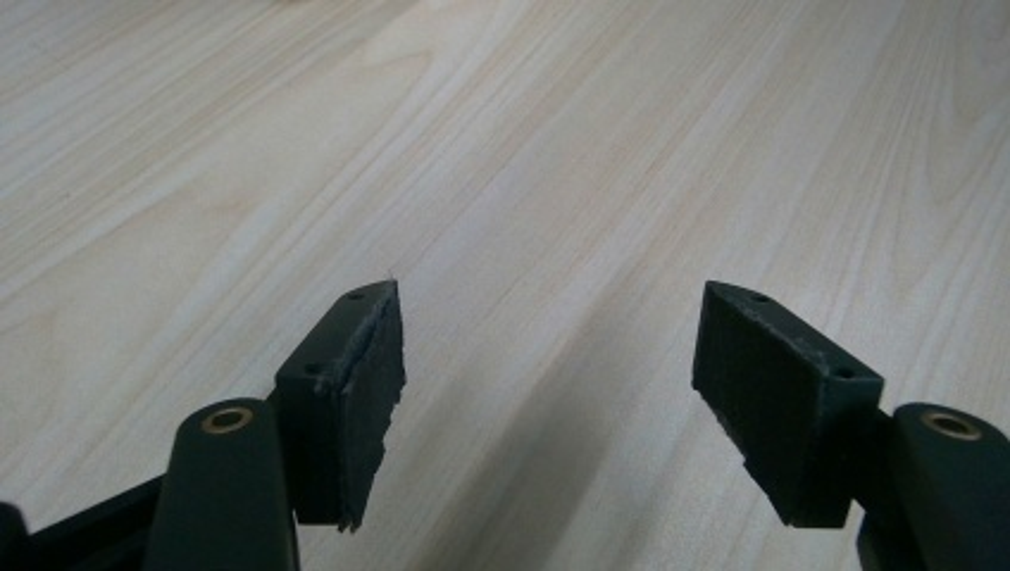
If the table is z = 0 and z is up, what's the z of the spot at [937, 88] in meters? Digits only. 0.00
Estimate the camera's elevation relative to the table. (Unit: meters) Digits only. 0.13
